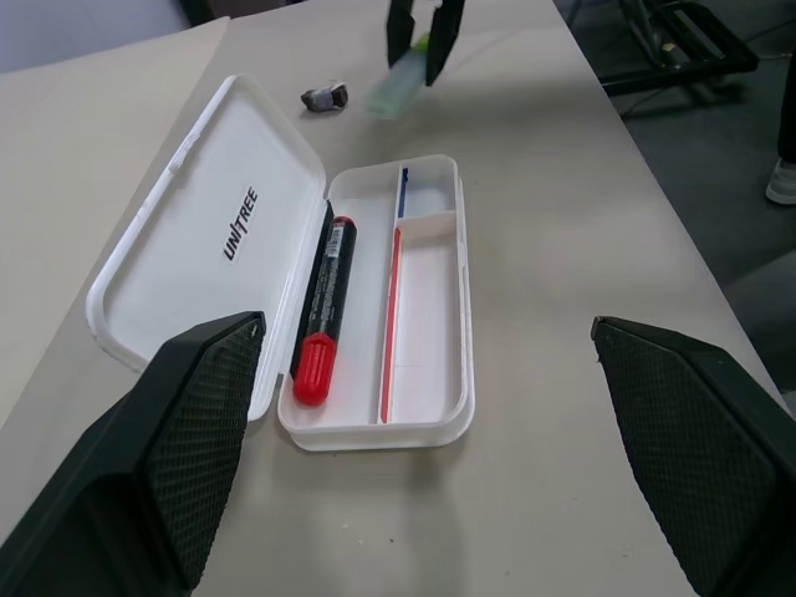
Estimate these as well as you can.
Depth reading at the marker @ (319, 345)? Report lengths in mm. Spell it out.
Two hundred thirty-three millimetres.
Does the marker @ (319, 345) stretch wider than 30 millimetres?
No.
